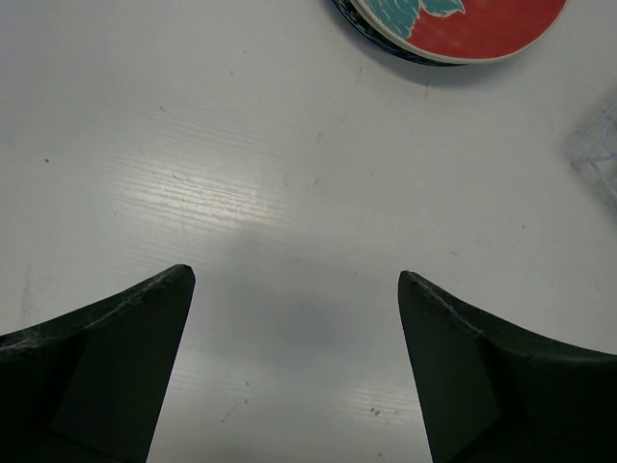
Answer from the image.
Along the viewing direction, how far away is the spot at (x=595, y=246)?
About 14.7 inches
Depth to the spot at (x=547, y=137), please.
About 14.3 inches
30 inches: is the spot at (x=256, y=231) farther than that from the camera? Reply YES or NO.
NO
